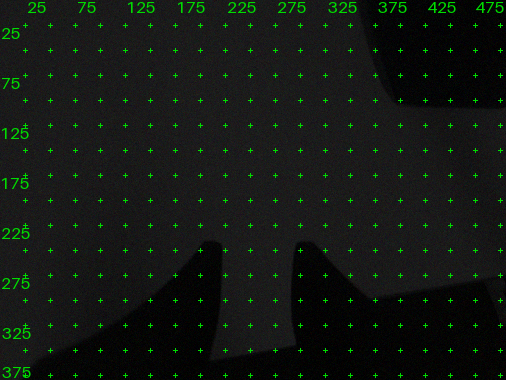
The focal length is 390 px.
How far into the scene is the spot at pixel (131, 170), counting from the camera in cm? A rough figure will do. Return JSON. {"value_cm": 39}
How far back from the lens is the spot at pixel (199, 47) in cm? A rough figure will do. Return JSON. {"value_cm": 47}
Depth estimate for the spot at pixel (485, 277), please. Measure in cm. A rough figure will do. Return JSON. {"value_cm": 36}
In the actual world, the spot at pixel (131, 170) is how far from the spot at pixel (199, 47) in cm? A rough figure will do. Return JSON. {"value_cm": 18}
